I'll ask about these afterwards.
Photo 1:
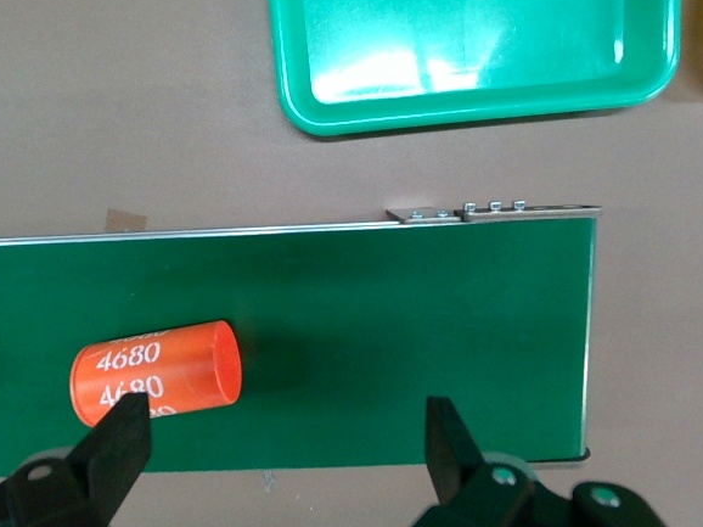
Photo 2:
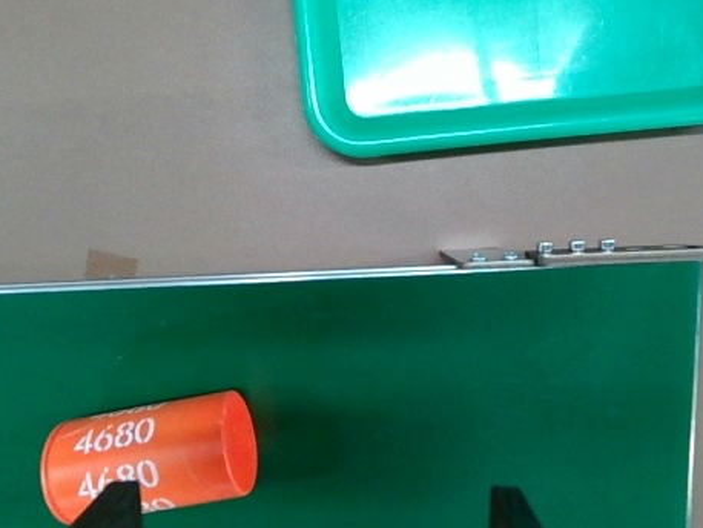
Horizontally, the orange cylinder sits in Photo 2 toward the left.
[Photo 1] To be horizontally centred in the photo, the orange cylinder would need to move right.
